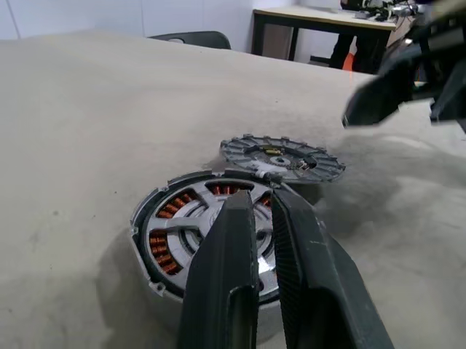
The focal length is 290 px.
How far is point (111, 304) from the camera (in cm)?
13.0
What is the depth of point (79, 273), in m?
0.143
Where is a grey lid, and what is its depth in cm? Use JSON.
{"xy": [300, 163], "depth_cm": 20.8}
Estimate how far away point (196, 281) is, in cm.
6.2
